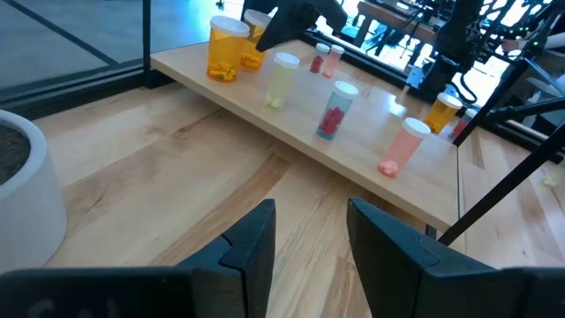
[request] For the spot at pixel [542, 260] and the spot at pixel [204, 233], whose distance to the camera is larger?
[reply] The spot at pixel [542, 260].
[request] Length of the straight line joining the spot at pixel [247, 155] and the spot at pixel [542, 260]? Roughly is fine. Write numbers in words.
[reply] Thirty-nine centimetres.
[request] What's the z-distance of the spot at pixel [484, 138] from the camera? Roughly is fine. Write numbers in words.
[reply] Sixty-one centimetres.
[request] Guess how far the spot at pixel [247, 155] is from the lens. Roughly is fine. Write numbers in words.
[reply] Thirty-three centimetres.
